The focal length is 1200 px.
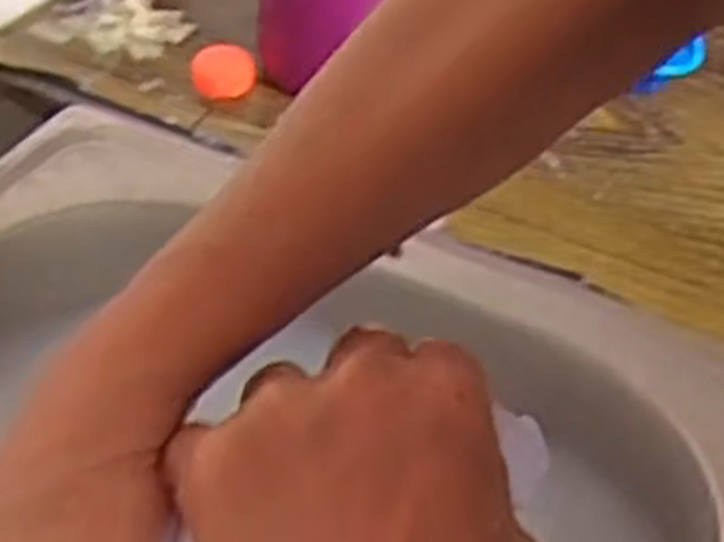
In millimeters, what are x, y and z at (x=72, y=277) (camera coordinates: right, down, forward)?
(-135, 3, 558)

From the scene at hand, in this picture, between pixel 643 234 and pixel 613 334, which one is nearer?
pixel 613 334

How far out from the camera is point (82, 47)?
2.194ft

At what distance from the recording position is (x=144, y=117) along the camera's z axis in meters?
0.62

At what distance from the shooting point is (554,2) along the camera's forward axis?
0.33 m

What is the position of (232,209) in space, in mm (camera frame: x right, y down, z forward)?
(-34, -16, 321)

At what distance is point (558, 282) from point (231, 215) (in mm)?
252

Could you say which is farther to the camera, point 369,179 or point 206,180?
point 206,180

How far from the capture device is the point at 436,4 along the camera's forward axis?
330 millimetres

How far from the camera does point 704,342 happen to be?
521mm

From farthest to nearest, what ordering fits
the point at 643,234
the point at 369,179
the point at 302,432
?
the point at 643,234 > the point at 369,179 > the point at 302,432

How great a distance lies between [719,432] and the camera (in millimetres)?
473

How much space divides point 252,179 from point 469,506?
0.338 ft

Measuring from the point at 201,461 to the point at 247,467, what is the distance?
0.043ft

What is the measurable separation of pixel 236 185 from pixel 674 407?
23.9cm

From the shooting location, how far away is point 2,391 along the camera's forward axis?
519 millimetres

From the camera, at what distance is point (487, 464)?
30.9cm

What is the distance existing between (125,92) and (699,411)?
336 mm

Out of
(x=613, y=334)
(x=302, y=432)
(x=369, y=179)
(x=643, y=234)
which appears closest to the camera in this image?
(x=302, y=432)

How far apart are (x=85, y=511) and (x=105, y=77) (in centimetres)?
39.0

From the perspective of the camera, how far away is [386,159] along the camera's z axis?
332 millimetres

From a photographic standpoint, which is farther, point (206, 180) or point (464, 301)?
point (206, 180)

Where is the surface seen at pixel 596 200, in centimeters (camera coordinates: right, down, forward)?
(11.2, -3.3, 58.9)
